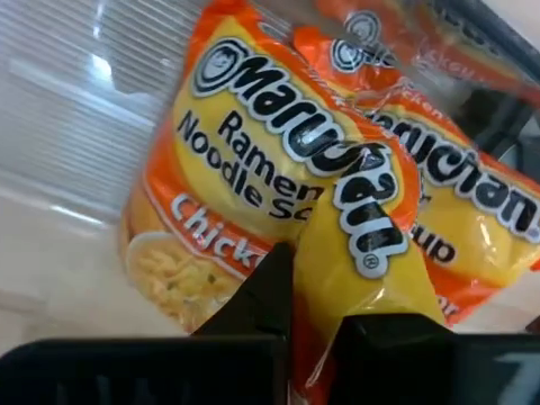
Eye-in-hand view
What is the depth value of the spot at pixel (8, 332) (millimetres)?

220 mm.

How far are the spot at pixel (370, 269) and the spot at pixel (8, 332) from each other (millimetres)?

238 mm.

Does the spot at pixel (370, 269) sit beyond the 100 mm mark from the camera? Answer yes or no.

No.

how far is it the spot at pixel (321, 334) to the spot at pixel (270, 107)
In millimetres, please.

66 mm.

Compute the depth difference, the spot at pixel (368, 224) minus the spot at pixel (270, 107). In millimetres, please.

-30 mm.

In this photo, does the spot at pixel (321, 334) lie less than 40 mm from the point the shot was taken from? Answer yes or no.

No.

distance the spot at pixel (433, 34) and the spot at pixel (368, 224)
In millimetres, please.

117 mm.

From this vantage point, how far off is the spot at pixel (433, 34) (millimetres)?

155 mm.

